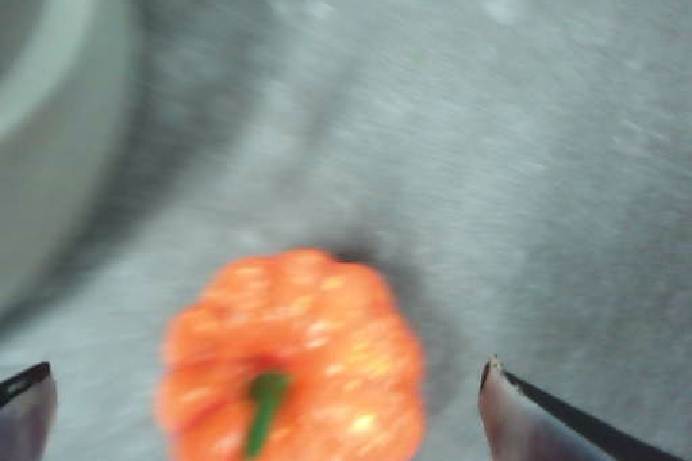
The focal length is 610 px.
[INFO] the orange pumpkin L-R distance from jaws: 6 mm right
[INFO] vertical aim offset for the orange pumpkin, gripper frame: 26 mm down
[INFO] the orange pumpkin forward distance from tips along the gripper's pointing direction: 26 mm
